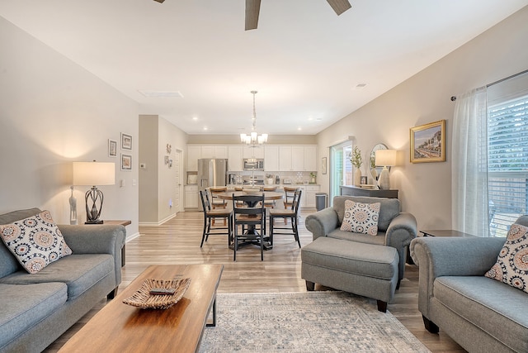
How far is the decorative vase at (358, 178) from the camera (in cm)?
516.8
